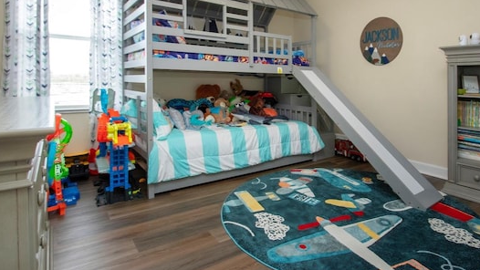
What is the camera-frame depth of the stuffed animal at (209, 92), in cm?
427.7
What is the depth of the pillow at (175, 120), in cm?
330.5
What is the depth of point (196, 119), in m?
3.455
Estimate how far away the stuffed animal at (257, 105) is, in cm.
423.0
